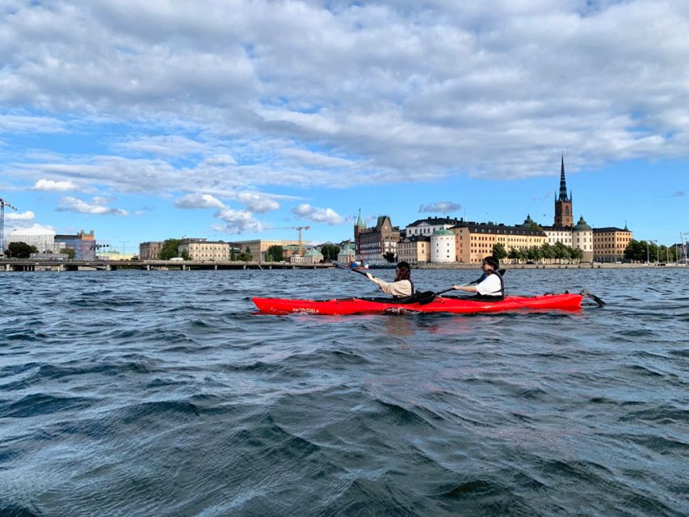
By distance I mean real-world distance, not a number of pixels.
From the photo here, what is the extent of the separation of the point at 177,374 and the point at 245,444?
136 inches

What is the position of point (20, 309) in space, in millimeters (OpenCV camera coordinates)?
(-12238, 1938, 20281)

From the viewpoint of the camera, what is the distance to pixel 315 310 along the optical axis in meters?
15.9

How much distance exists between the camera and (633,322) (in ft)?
49.0

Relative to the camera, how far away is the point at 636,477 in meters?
4.30

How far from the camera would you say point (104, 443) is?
5.13m

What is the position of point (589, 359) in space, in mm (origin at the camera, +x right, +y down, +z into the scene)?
(4260, 1751, 9344)

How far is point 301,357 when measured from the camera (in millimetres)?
9484

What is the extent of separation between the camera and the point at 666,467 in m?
4.48

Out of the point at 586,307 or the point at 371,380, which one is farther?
the point at 586,307

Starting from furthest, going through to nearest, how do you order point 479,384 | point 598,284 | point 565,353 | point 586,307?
point 598,284 > point 586,307 > point 565,353 > point 479,384

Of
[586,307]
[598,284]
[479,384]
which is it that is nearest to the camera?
[479,384]

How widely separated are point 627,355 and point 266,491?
26.2 feet

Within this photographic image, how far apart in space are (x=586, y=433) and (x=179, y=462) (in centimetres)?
387

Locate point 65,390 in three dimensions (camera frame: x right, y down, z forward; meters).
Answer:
(-3.73, 1.76, 7.16)

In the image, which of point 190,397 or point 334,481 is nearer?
point 334,481

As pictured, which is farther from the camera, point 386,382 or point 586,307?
point 586,307

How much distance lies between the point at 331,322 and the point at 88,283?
1590 inches

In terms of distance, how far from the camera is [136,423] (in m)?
5.69

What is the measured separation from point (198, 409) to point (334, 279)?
59630mm

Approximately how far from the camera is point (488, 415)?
5891mm

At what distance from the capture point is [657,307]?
20172 millimetres

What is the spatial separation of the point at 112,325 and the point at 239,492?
39.9 ft
